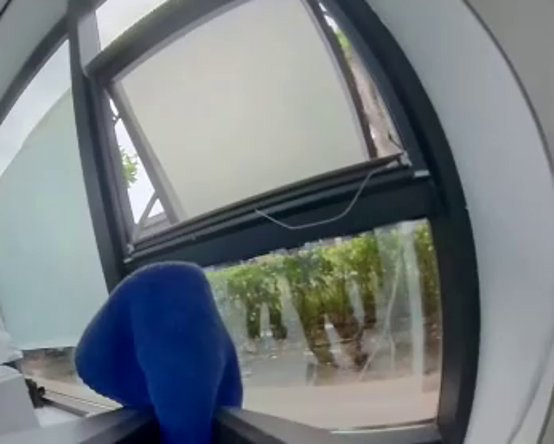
Kindly provide the distance between the spot at (280, 254) and the cloth @ (162, 339). (in centimetres) Leave out the unit. Answer: 63.9
How much more remote from the camera is the spot at (380, 299) than the cloth @ (162, 339)? (in centimetres) Leave out the unit. Answer: 59.0
Which has the larger depth value, the spot at (2, 190) or the spot at (280, 254)? Answer: spot at (2, 190)
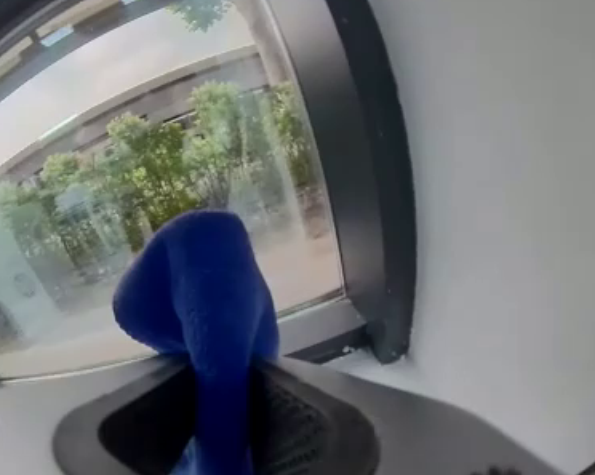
Kindly provide the distance between the spot at (363, 178) and the blue cloth @ (197, 317). (in centimetres) Leave out the unit. Answer: 21.7
How much more remote from the camera is the spot at (258, 237) than the blue cloth @ (197, 317)? (in centimetres) Leave out the unit. Answer: 28.6
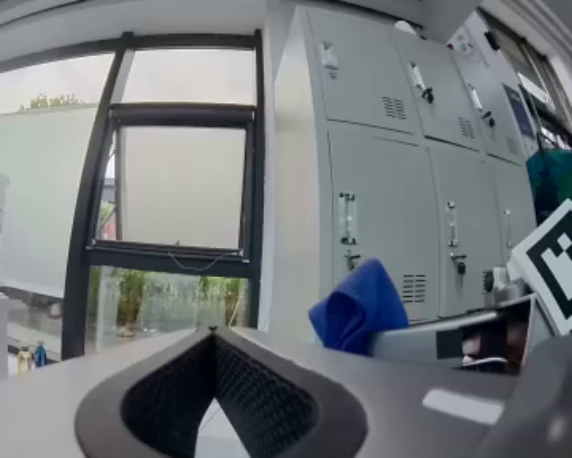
Kindly provide the distance between the cloth @ (358, 306) and the spot at (297, 159). (in centimetres) Leave out the unit. Answer: 56.0
How much more remote from the camera is the spot at (297, 159) than the cloth @ (358, 306)? (in centimetres) Leave out the unit. Answer: 49.9
